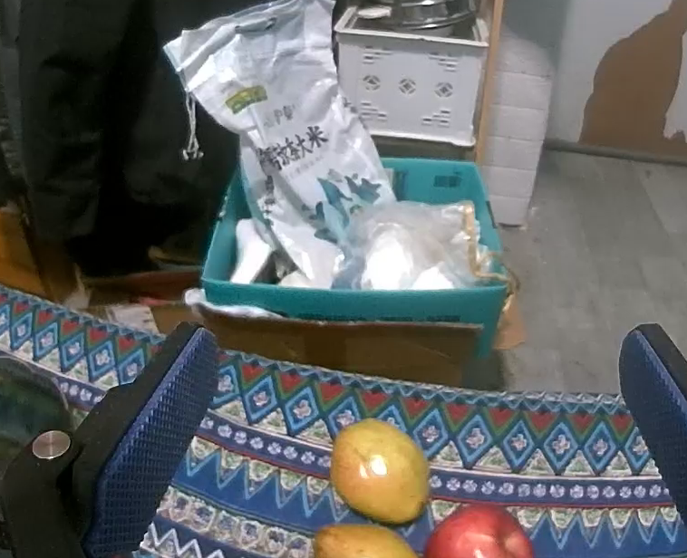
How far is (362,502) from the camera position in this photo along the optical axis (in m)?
0.373

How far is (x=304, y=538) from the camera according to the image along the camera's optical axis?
388 millimetres

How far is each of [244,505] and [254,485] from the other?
1.9 cm

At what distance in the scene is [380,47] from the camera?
740mm

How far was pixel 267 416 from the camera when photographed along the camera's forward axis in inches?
18.08

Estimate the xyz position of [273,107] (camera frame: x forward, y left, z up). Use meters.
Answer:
(0.654, 0.088, 0.205)

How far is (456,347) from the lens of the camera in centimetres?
66.9

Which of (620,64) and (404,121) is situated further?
(620,64)

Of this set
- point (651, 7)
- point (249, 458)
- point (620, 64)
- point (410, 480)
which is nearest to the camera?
point (410, 480)

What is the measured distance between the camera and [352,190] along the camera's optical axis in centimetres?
71.0

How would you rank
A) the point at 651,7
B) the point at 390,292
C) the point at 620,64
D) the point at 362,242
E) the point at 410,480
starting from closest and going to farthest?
the point at 410,480 < the point at 390,292 < the point at 362,242 < the point at 651,7 < the point at 620,64

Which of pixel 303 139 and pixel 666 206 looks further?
pixel 666 206

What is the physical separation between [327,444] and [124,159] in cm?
53.2

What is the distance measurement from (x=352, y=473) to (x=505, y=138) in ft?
3.158

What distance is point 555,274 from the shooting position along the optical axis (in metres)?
1.179

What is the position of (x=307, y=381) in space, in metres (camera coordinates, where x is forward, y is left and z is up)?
(0.480, 0.032, -0.089)

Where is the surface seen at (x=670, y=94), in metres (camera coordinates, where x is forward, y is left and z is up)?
(1.450, -1.008, 0.547)

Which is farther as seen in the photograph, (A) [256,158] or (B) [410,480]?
(A) [256,158]

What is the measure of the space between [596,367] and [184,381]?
1.010m

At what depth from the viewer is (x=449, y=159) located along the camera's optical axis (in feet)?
2.757

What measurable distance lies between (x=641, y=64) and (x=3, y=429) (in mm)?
1730

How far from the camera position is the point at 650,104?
1.486m

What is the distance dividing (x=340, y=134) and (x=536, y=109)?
22.90 inches
